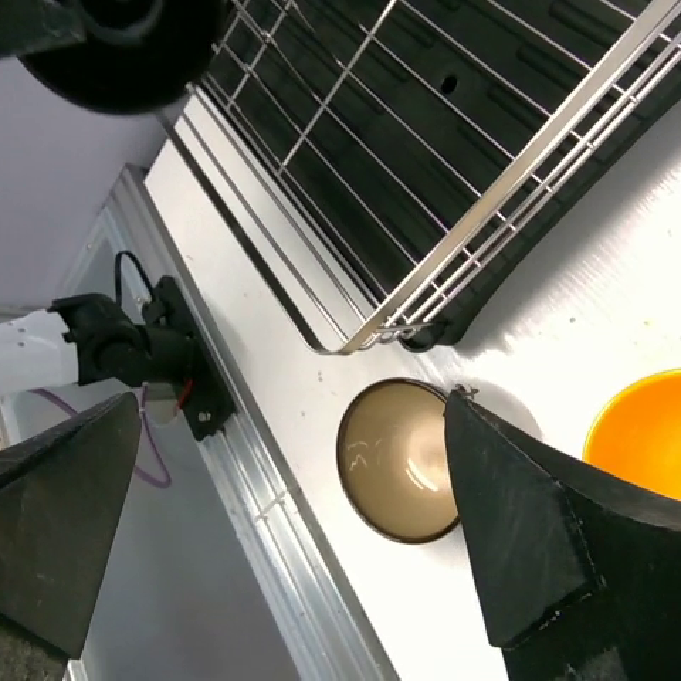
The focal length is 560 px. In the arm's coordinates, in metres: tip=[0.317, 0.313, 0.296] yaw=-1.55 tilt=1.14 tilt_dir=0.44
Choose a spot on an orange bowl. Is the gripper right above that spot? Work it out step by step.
Orange bowl: at (674, 433)
Where the gripper would land: (598, 400)
Error right in the image: about 0.046 m
Error up in the image: about -0.017 m
Image right, in the arm's axes = (cos(yaw), sin(yaw)) = (cos(-1.55), sin(-1.55)) = (0.021, -1.000)
Image up, in the arm's axes = (-sin(yaw), cos(yaw)) = (1.000, 0.021)
Move = error right * image right + error up * image up = 0.046 * (0.021, -1.000) + (-0.017) * (1.000, 0.021) = (-0.016, -0.046) m
New position = tip + move = (0.317, 0.313) + (-0.016, -0.046) = (0.301, 0.267) m
Length of the move = sqrt((-0.016)^2 + (-0.046)^2) = 0.049 m
Lined up (within 0.02 m)? 0.049 >= 0.02, so no
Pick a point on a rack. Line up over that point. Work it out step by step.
Rack: at (426, 131)
Where the gripper would land: (598, 400)
Error right in the image: about -0.100 m
Error up in the image: about 0.202 m
Image right, in the arm's axes = (cos(yaw), sin(yaw)) = (cos(-1.55), sin(-1.55)) = (0.021, -1.000)
Image up, in the arm's axes = (-sin(yaw), cos(yaw)) = (1.000, 0.021)
Move = error right * image right + error up * image up = -0.100 * (0.021, -1.000) + 0.202 * (1.000, 0.021) = (0.200, 0.104) m
New position = tip + move = (0.317, 0.313) + (0.200, 0.104) = (0.517, 0.417) m
Length of the move = sqrt(0.200^2 + 0.104^2) = 0.225 m
Lined up before moving (within 0.02 m)? 0.225 >= 0.02, so no
